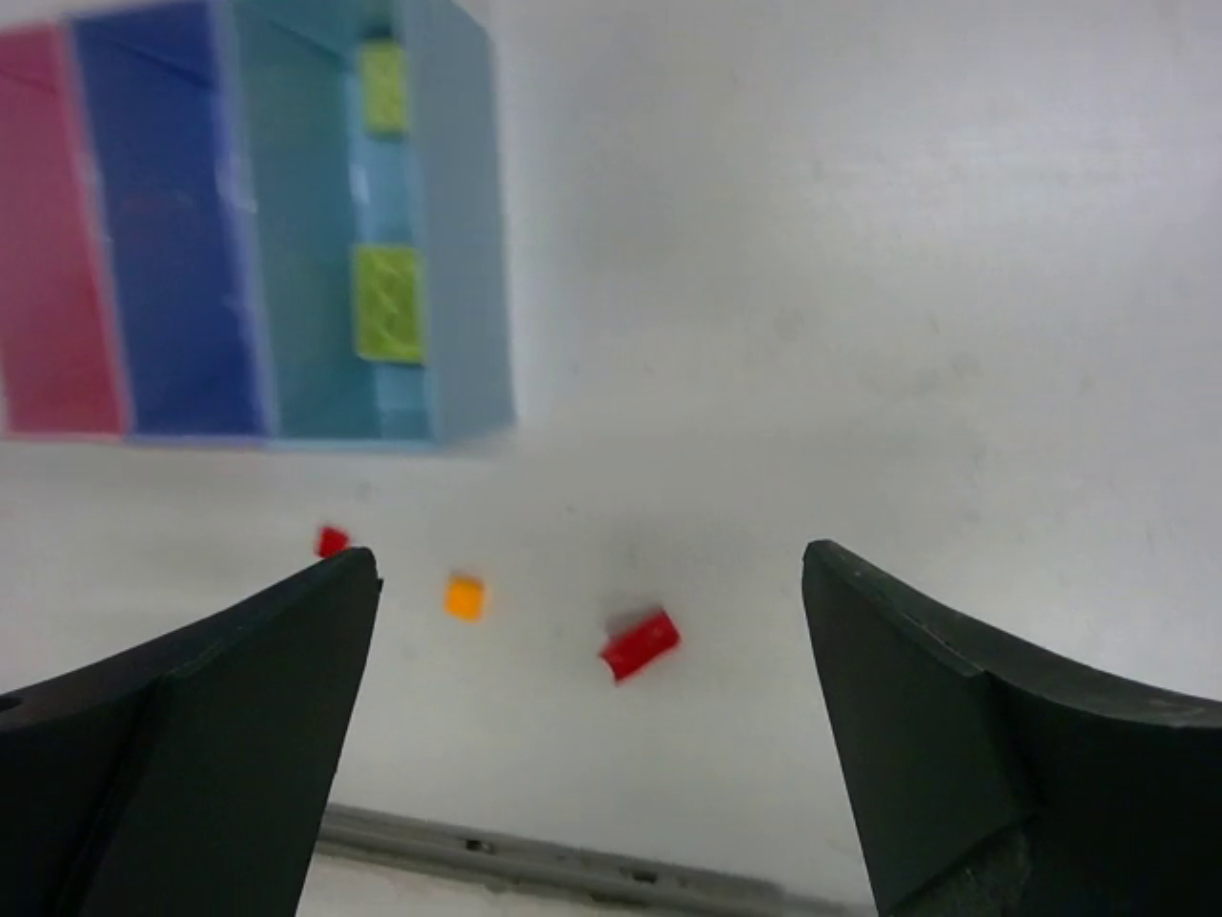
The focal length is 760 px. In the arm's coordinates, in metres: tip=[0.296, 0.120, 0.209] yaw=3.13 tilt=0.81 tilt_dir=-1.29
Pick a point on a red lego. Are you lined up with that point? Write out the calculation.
Red lego: pixel (631, 650)
Where the gripper would land if lowered vertically: (731, 465)
Offset right in the image ≈ -0.044 m
Offset up in the image ≈ -0.083 m
Image right, in the arm's axes = (cos(yaw), sin(yaw)) = (cos(3.13), sin(3.13)) = (-1.000, 0.012)
Image up, in the arm's axes = (-sin(yaw), cos(yaw)) = (-0.012, -1.000)
Move = offset right × image right + offset up × image up = -0.044 × (-1.000, 0.012) + (-0.083) × (-0.012, -1.000) = (0.045, 0.082) m
Target = tip + move = (0.296, 0.120) + (0.045, 0.082) = (0.341, 0.202) m
Length of the move = √(0.045² + 0.082²) = 0.094 m
Lined up (within 0.02 m)? 0.094 ≥ 0.02, so no
